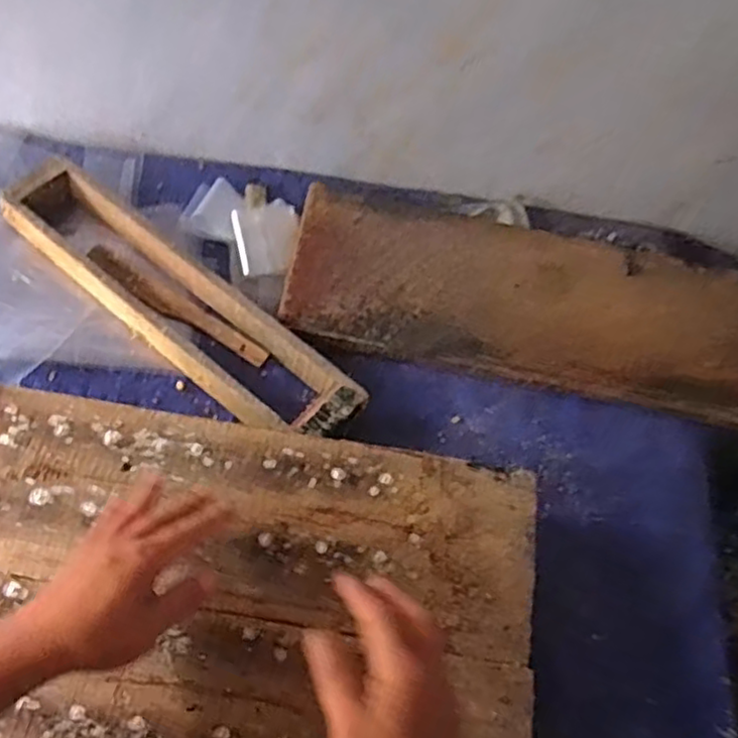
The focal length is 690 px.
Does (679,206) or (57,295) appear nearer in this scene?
(57,295)

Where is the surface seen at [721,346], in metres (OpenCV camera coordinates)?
(0.327, -0.005, 0.782)

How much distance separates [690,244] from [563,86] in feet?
0.804

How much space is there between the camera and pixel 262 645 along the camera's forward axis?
0.474 meters

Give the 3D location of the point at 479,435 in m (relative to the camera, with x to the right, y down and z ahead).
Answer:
(0.099, 0.071, 0.700)

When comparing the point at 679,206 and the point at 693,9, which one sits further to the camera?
the point at 679,206

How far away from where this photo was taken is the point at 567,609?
2.025 feet

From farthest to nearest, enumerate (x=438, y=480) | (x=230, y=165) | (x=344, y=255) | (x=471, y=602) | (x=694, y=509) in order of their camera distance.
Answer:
(x=230, y=165), (x=344, y=255), (x=694, y=509), (x=438, y=480), (x=471, y=602)

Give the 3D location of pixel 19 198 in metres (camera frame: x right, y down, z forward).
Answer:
(-0.364, -0.174, 0.714)

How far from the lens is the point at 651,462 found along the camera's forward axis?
2.372 ft

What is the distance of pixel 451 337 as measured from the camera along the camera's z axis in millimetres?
733

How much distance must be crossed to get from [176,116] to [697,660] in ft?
2.435

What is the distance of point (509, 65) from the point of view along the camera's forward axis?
2.600 ft

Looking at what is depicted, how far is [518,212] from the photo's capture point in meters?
0.875

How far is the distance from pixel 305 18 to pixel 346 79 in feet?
0.236

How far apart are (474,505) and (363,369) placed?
200mm

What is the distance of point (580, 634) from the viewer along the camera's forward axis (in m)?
0.604

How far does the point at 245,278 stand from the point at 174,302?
0.268 ft

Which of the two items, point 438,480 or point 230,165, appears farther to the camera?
point 230,165

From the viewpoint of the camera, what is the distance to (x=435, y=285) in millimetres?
762

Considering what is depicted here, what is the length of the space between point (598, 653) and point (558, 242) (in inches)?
17.17

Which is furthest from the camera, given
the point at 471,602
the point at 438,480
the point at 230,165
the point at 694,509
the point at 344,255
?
the point at 230,165

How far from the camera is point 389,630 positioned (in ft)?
1.326
